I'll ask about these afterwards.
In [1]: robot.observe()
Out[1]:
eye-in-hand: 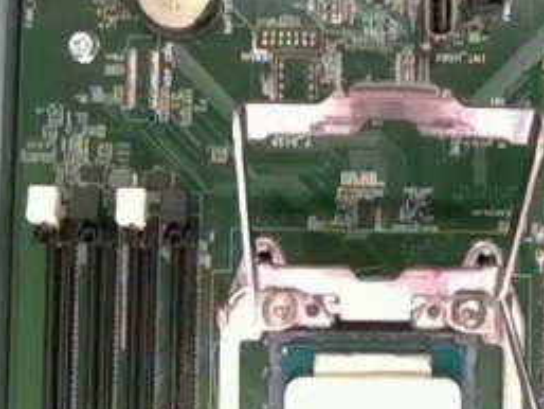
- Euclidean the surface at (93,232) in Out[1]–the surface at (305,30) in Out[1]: 7.2 centimeters.
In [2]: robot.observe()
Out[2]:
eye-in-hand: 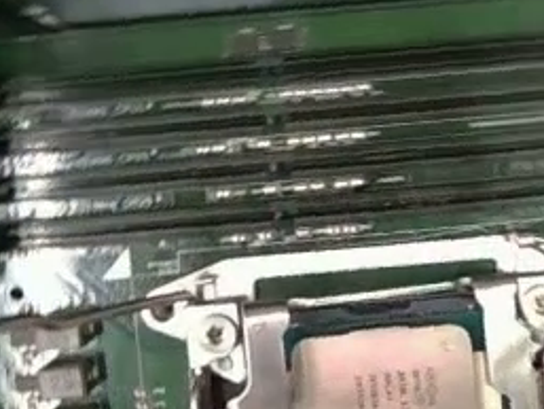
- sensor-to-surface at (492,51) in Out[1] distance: 21.0 centimeters.
